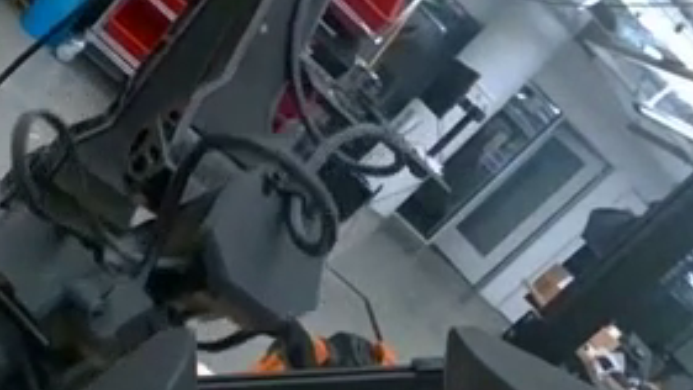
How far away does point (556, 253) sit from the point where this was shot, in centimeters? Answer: Its depth is about 512.3 centimeters.
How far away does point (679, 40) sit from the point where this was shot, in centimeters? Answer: Its depth is about 477.2 centimeters.
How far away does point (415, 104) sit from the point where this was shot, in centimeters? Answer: Its depth is about 428.2 centimeters.
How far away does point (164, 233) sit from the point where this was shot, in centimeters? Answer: Its depth is about 35.1 centimeters.
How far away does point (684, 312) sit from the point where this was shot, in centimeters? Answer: Its depth is about 484.6 centimeters.
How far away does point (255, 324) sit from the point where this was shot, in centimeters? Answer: Its depth is about 34.1 centimeters.
